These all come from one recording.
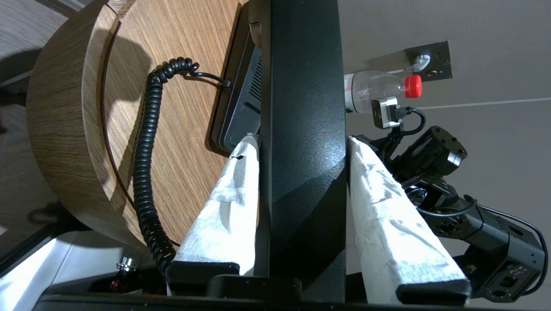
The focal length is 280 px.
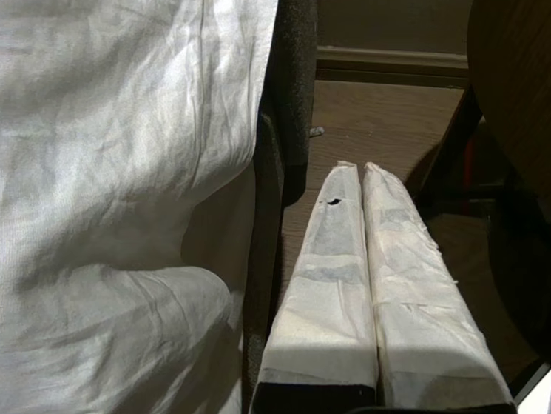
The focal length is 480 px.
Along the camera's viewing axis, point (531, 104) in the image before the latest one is 805 millimeters out.
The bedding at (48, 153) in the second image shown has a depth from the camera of 157 millimeters.
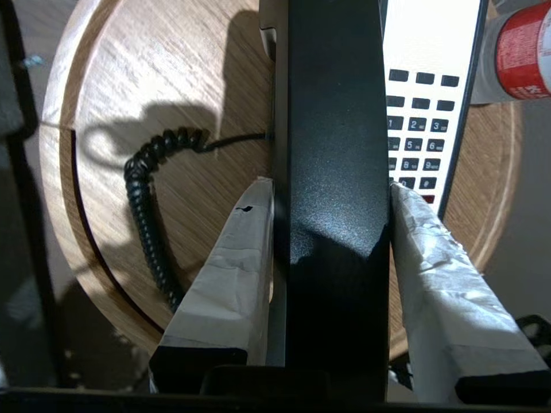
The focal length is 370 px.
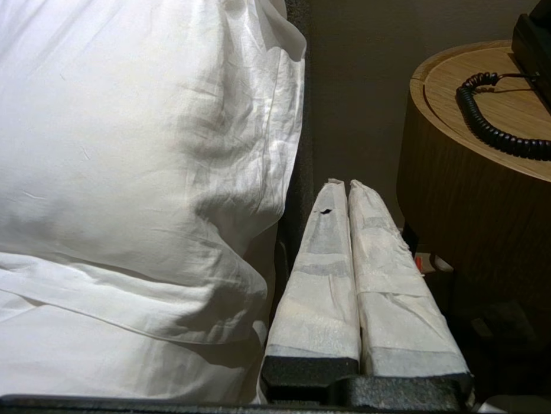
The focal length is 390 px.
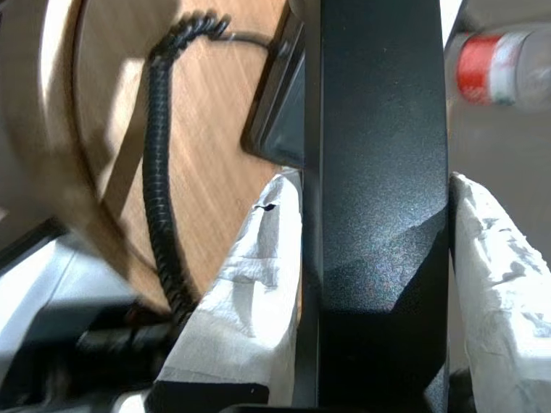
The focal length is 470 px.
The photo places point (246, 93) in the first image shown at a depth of 352 millimeters.
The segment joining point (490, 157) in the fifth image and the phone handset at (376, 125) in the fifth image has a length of 1044 millimeters.
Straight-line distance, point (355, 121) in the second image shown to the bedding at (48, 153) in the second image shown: 791 millimeters.
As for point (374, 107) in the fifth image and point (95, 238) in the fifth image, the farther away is point (95, 238) in the fifth image.
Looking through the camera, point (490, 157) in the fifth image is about 1028 millimeters away.
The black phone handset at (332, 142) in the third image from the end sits 100 millimeters from the camera.
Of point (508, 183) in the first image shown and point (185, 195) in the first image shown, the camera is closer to point (185, 195) in the first image shown.
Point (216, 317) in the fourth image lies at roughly 298 millimeters from the camera.
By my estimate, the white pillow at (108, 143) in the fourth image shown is 290 millimeters from the camera.
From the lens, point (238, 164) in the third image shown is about 289 millimeters away.
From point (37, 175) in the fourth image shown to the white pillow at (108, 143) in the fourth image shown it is 51 millimeters.
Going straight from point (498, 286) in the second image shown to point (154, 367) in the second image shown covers 658 millimeters.
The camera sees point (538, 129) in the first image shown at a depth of 771 millimeters.
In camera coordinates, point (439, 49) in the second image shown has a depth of 859 millimeters.
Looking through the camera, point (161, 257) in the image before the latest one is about 277 millimeters away.
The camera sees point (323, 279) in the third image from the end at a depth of 93 millimeters.
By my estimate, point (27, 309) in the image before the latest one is 269 millimeters from the camera.
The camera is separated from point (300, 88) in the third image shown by 103 millimeters.
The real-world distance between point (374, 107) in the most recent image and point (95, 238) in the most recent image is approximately 265 millimeters.
